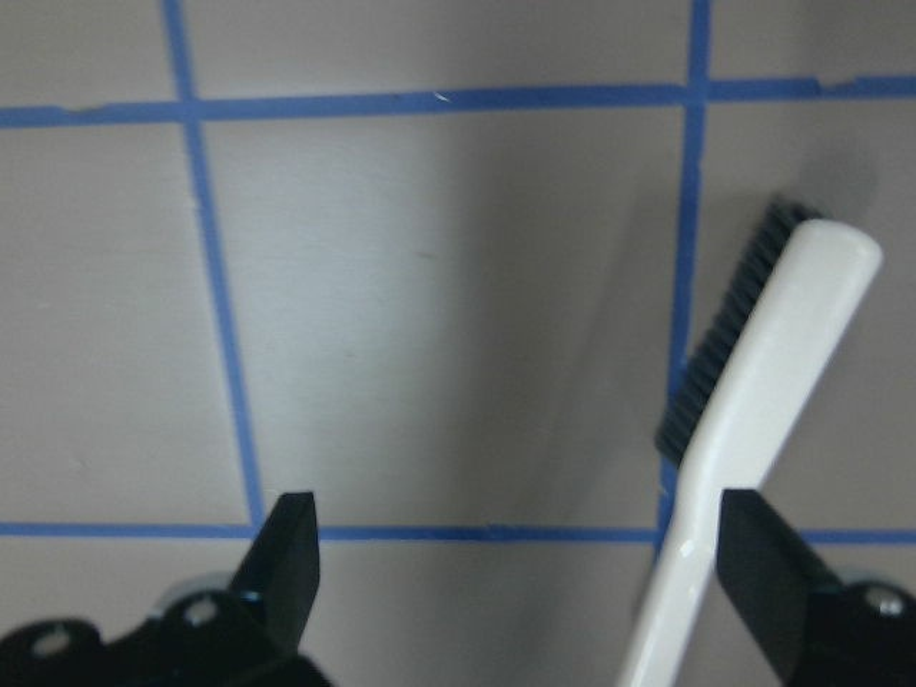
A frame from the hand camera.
### Teleop check: in the wrist view, should I jog up or down to line up with the brush handle at column 827, row 264, and how far?
A: up by 4.5 cm
B: down by 4.5 cm
A: up by 4.5 cm

### How much more forward travel do the fingers need to be level with the brush handle at column 827, row 264?
A: 8.7 cm
B: 13.2 cm
B: 13.2 cm

### Need the left-right offset of the brush handle at column 827, row 264 wrt the fingertips.
A: left by 13.4 cm
B: right by 13.4 cm
B: right by 13.4 cm

